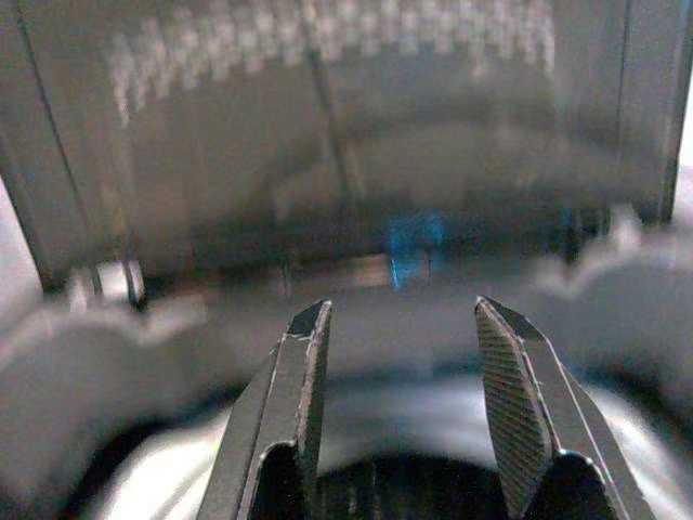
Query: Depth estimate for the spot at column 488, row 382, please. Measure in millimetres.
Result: 99 millimetres.
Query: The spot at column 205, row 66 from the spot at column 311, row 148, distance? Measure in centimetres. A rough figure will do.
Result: 8 centimetres.
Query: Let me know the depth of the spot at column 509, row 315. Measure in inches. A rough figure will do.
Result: 4 inches.
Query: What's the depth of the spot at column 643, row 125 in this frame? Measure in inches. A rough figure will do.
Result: 11 inches.
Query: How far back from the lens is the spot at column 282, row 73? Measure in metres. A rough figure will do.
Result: 0.27 metres.
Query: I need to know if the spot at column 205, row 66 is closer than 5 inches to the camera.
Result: No.
